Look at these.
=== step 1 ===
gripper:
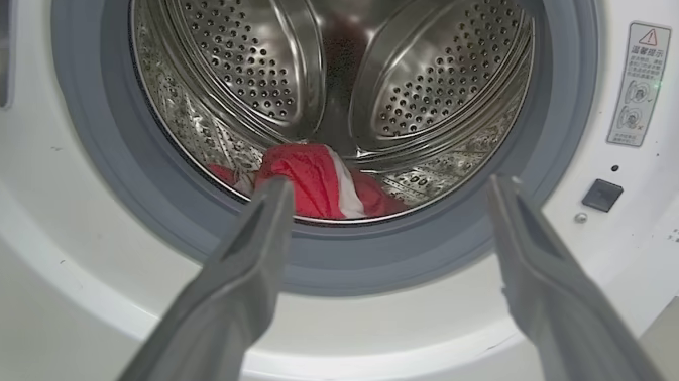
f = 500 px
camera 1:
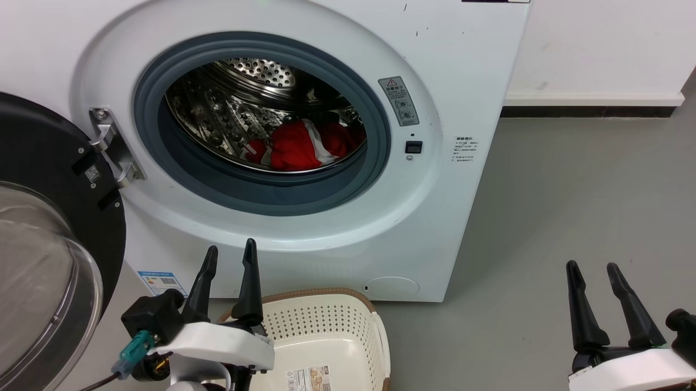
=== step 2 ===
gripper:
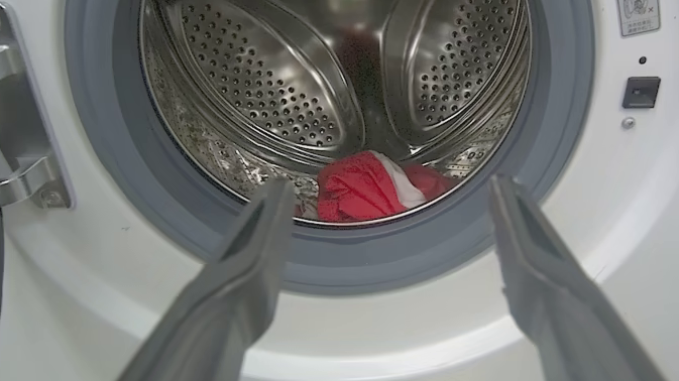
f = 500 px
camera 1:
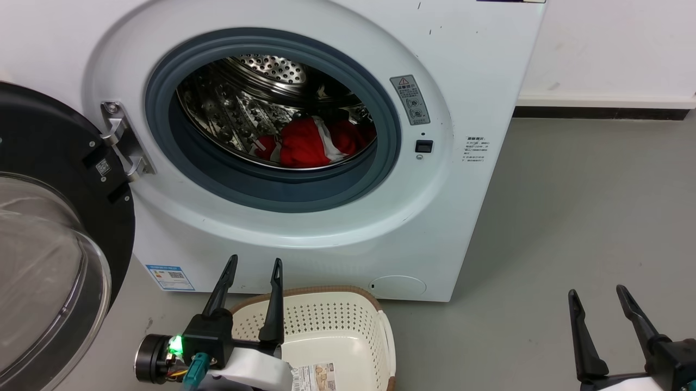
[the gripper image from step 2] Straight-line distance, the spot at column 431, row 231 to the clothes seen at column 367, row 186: 12.4 cm.
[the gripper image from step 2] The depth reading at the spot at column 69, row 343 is 42.6 cm.
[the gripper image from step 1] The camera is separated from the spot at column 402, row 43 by 68.9 cm.
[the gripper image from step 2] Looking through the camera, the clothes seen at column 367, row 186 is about 52.0 cm away.
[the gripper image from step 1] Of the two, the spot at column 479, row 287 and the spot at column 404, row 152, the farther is the spot at column 404, row 152.
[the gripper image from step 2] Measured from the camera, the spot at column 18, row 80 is 33.1 cm away.
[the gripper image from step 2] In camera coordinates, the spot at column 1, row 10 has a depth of 31.1 cm.
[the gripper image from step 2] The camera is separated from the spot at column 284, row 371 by 44.2 cm.
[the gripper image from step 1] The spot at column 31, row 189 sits 37.7 cm from the camera.
